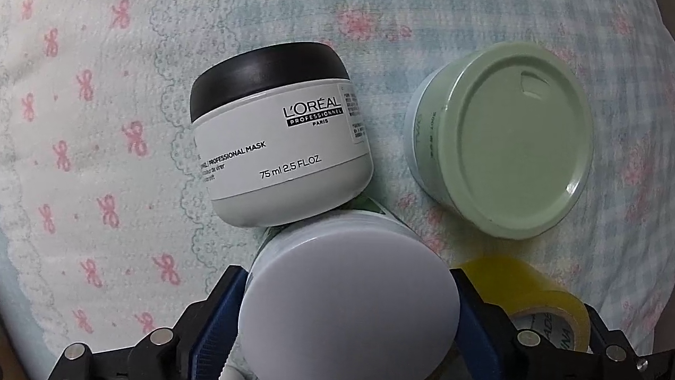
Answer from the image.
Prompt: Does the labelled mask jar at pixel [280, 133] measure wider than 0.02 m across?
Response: yes

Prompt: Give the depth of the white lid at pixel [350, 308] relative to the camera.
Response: About 0.084 m.

